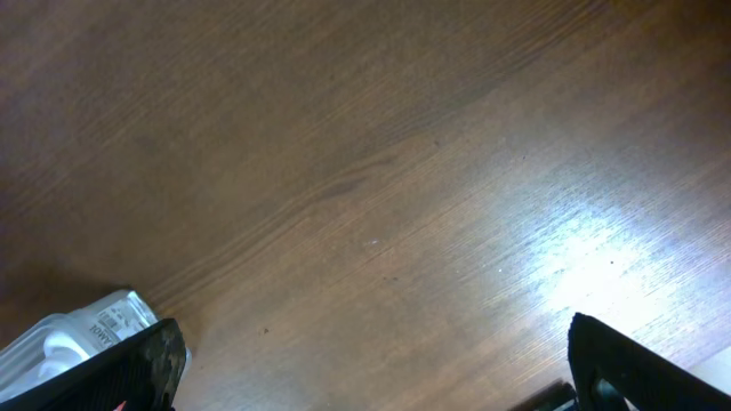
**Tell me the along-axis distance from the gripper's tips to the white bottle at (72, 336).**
roughly 157 mm

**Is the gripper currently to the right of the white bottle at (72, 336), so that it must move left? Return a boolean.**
true

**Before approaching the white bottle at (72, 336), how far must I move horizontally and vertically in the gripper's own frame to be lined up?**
left: 241 mm, then down: 154 mm

